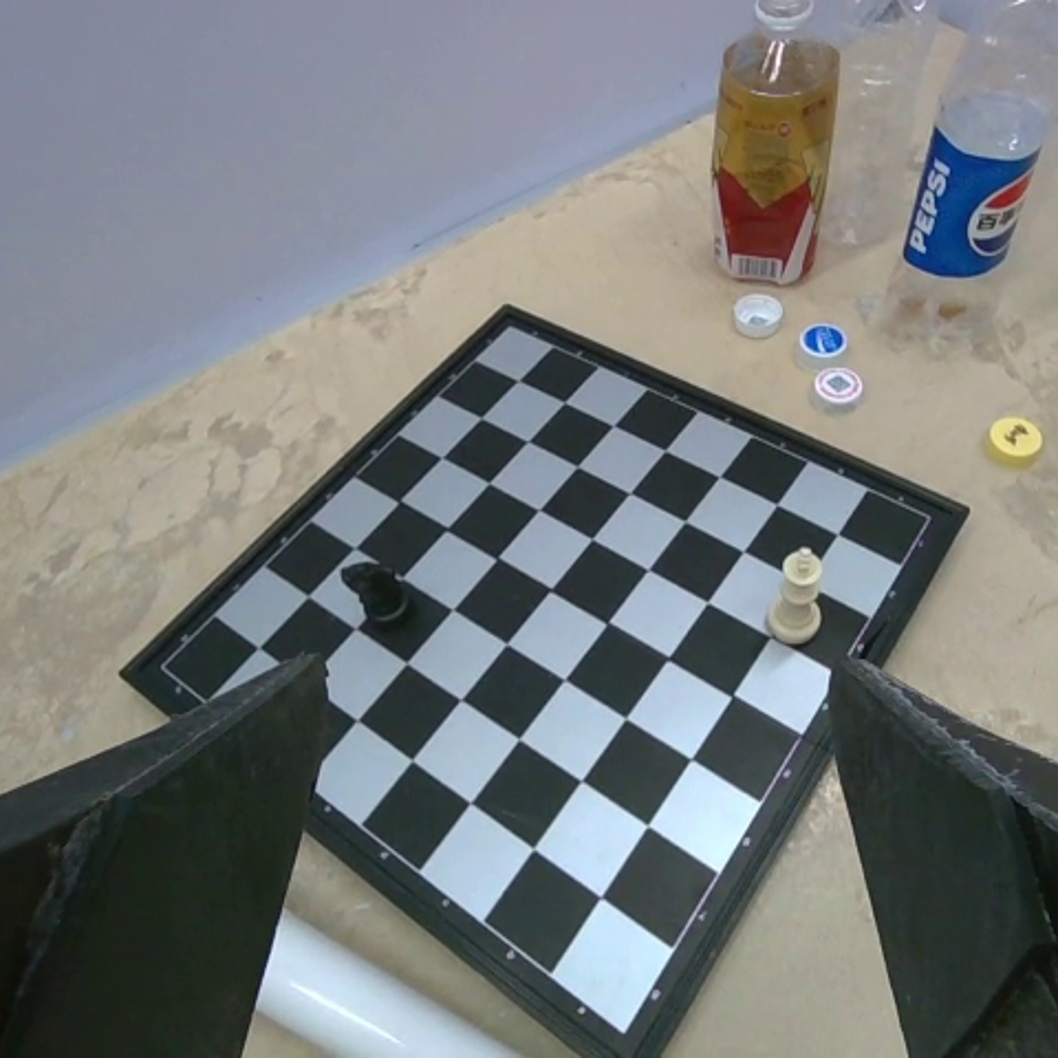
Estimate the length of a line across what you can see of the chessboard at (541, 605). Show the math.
True size ≈ 31.6 cm
Endpoints: (377, 888), (673, 379)
Size in the image = √((673 - 377)² + (888 - 379)²) = 589 px
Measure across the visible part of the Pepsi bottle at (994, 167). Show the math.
True size ≈ 6.1 cm
Endpoints: (932, 143), (1036, 184)
Size in the image = √((1036 - 932)² + (184 - 143)²) = 112 px
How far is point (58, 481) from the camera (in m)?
0.533
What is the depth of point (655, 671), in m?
0.410
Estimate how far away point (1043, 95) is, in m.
0.413
